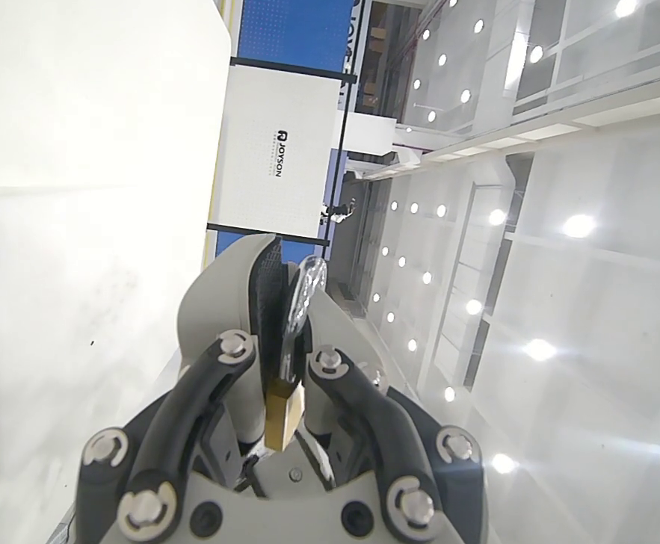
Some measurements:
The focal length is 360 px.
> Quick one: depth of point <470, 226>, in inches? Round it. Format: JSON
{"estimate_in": 377}
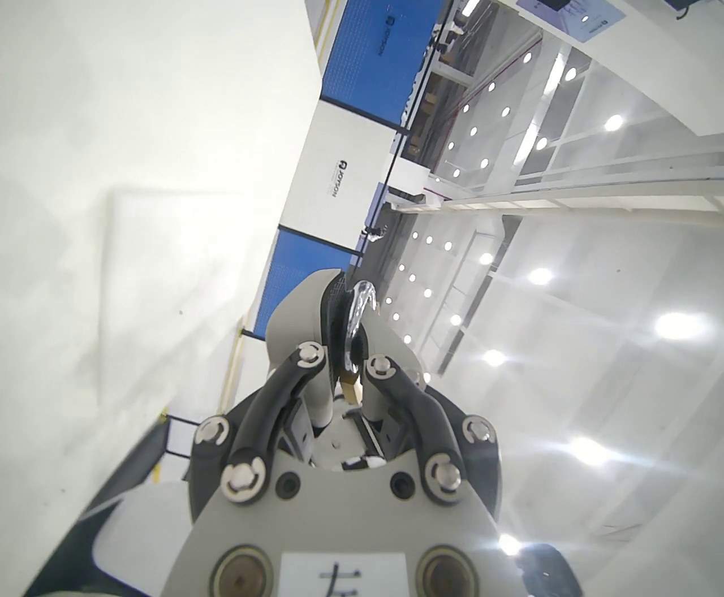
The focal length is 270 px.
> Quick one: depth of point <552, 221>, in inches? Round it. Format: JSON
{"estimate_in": 300}
